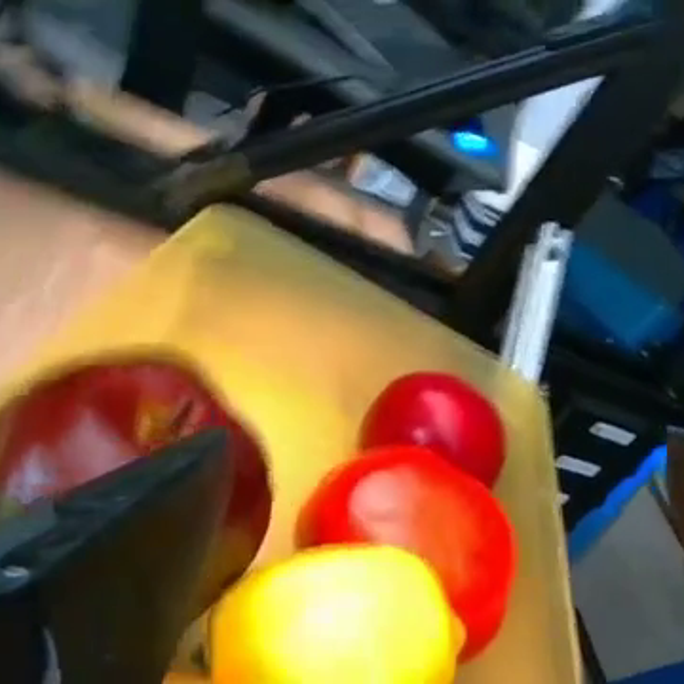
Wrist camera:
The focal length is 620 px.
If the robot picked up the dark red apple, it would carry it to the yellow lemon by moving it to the right in the frame.
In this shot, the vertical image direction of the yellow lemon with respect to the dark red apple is down.
